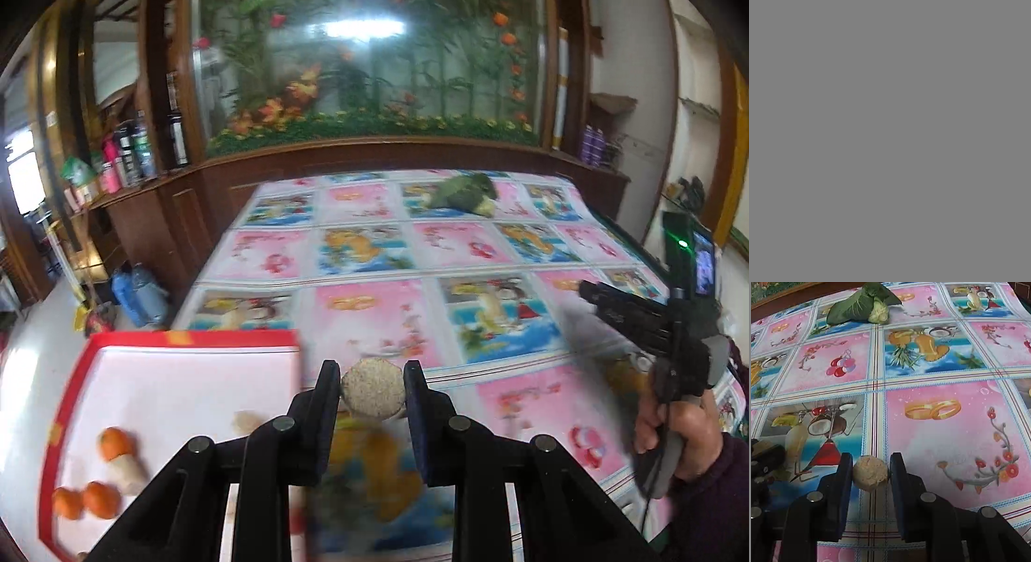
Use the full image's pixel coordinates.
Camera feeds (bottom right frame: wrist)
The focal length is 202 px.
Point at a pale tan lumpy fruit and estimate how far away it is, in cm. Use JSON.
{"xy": [870, 473], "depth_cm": 11.0}
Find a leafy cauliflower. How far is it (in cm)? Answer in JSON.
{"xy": [865, 305], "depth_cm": 30.8}
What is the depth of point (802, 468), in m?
0.168
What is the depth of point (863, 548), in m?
0.115
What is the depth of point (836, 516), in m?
0.065
